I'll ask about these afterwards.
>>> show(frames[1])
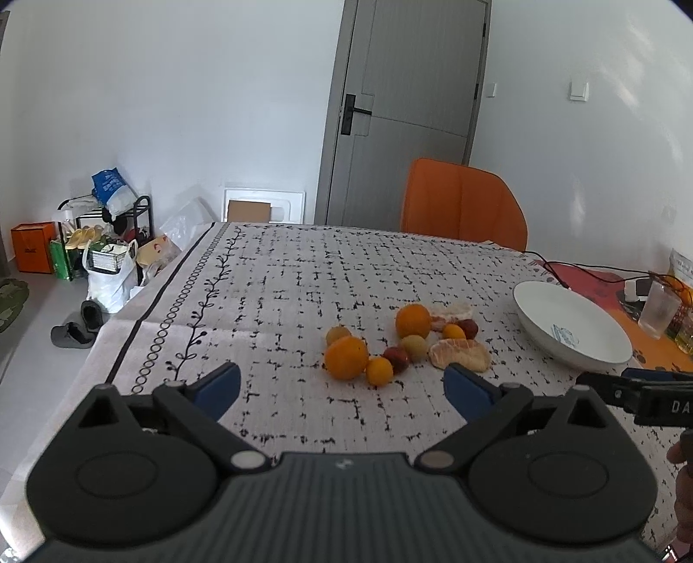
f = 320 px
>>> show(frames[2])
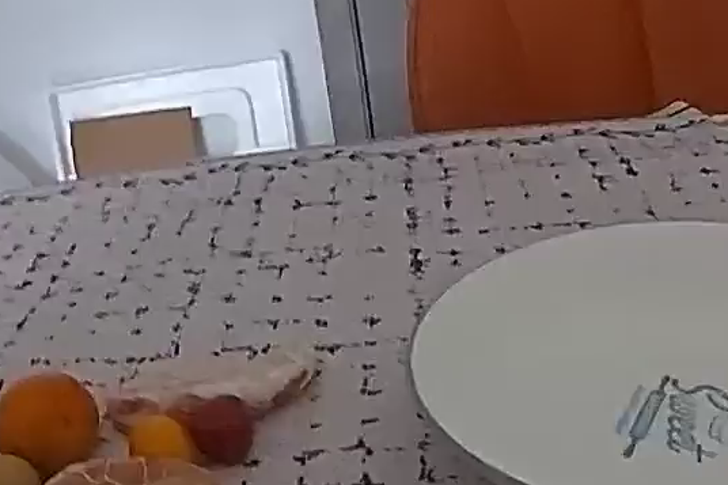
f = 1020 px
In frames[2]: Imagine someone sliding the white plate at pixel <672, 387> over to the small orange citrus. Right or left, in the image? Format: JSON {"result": "left"}
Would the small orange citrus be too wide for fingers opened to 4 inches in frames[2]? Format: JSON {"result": false}
